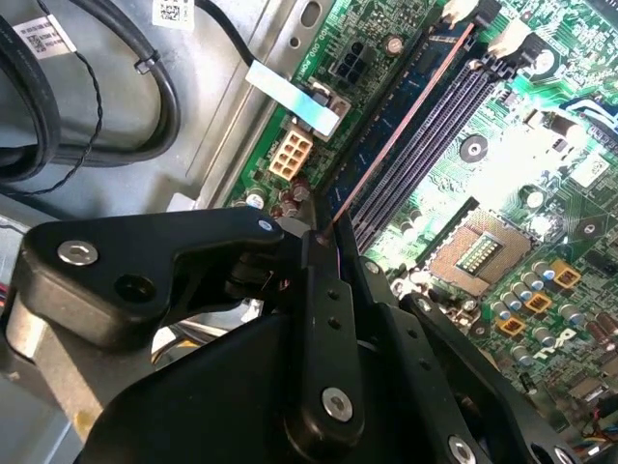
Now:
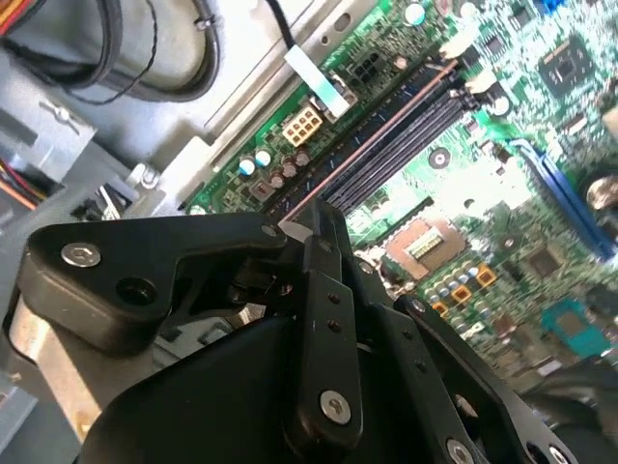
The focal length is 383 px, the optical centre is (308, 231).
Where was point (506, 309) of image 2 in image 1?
[601, 308]
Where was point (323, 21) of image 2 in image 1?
[288, 20]
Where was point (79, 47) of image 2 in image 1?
[28, 127]
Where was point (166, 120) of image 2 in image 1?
[144, 179]
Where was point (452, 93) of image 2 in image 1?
[472, 64]
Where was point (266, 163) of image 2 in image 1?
[260, 207]
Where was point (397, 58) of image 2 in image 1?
[388, 40]
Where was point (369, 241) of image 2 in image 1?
[407, 264]
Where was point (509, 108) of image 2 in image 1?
[555, 62]
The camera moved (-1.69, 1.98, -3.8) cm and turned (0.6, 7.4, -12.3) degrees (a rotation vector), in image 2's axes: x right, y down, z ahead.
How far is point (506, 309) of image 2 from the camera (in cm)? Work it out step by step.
In image 1: (601, 308)
Lens distortion: small
With the camera's turn undone = (601, 308) rotated by (-0.6, -7.4, 12.3) degrees = (509, 357)
Disparity in y = 357 − 309 = 48 px
Pixels from centre = 357 − 231 = 126 px
Depth = (focal length × move down − pixels from centre × move ahead) ÷ disparity = (383 × 1.98 − 126 × (-3.8)) ÷ 48 = (758.34 − (-478.8)) ÷ 48 = 1237.14 ÷ 48 = 25.8 cm
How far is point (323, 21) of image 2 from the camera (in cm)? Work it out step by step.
In image 1: (288, 20)
Lens distortion: small
With the camera's turn undone = (288, 20) rotated by (-0.6, -7.4, 12.3) degrees = (284, 19)
Disparity in x = 284 − 323 = -39 px
Pixels from centre = 284 − 308 = -24 px
Depth = (focal length × move right − pixels from centre × move ahead) ÷ disparity = (383 × (-1.69) − (-24) × (-3.8)) ÷ (-39) = (-647.27 − 91.2) ÷ (-39) = -738.47 ÷ (-39) = 18.9 cm
